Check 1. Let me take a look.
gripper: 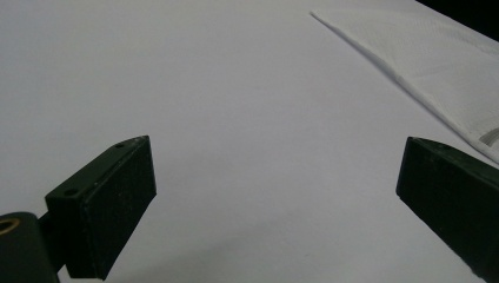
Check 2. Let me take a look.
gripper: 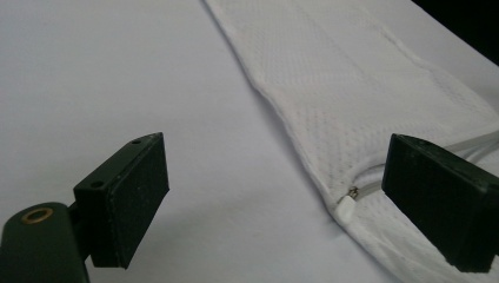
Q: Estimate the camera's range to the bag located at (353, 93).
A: 25.1 centimeters
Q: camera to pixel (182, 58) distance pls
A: 20.7 centimeters
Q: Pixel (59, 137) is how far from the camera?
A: 13.7 centimeters
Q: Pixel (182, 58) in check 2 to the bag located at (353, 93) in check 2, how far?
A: 16.4 centimeters
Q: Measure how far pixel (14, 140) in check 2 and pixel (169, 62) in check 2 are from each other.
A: 10.8 centimeters
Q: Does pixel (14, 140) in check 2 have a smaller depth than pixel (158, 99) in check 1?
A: Yep
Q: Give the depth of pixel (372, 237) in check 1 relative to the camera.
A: 16.6 centimeters
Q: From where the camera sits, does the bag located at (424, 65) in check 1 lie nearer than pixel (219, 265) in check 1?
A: Nope
